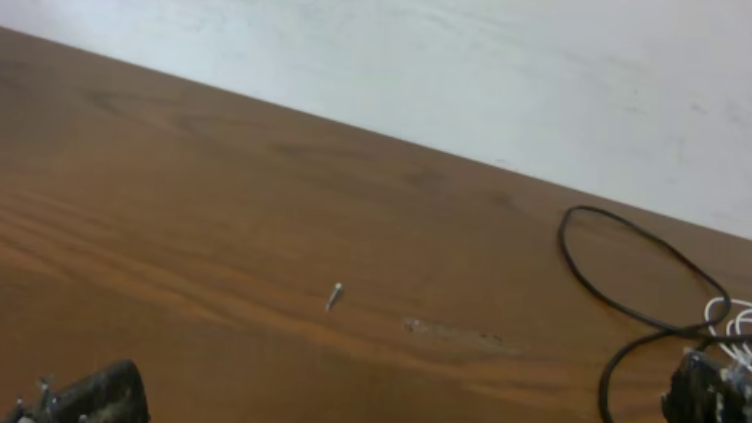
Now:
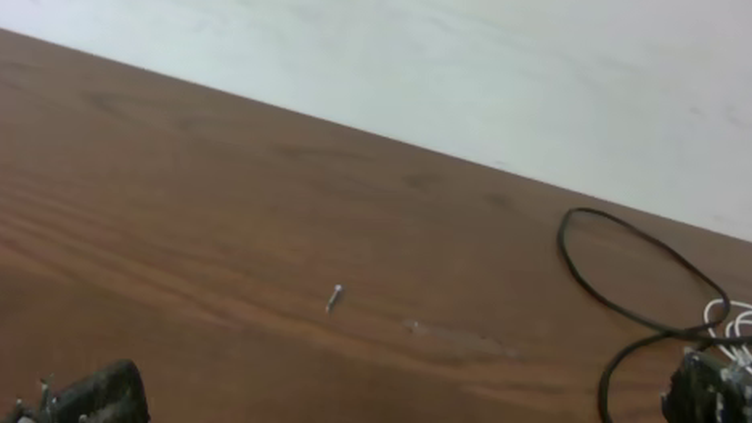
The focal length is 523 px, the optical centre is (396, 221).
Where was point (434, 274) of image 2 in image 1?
[435, 272]
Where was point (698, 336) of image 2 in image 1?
[698, 334]
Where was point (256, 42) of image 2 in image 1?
[256, 40]
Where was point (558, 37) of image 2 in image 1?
[558, 35]
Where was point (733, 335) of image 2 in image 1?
[734, 333]
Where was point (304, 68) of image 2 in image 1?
[304, 66]
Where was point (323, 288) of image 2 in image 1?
[323, 286]
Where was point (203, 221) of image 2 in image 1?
[203, 219]
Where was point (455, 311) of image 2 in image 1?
[456, 309]
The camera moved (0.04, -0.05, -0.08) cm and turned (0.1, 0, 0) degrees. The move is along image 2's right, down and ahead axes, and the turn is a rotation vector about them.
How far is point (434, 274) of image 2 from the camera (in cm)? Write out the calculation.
In image 1: (435, 272)
Lens distortion: small
Without the rotation = (435, 272) rotated by (-0.1, 0, 0) degrees = (435, 273)
Disparity in x = 435 − 434 = 1 px, too small to triangulate
Depth by eye ≈ 41.2 cm
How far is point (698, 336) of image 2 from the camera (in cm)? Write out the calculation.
In image 1: (698, 334)
Lens distortion: small
Without the rotation = (698, 334) rotated by (-0.1, 0, 0) degrees = (698, 335)
Disparity in y = 335 − 336 = -1 px, too small to triangulate
Depth by eye ≈ 42.7 cm
